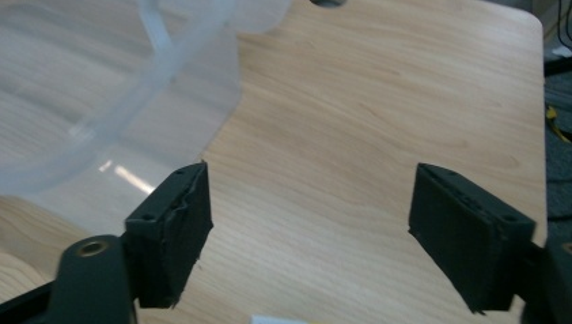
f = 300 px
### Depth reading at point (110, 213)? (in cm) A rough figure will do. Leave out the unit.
21

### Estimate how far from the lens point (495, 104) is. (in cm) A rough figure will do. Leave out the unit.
28

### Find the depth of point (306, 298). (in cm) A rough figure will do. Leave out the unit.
19

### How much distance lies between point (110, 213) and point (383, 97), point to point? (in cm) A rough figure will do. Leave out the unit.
25

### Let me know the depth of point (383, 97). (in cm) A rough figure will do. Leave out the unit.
28

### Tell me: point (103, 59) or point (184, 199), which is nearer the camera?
point (184, 199)

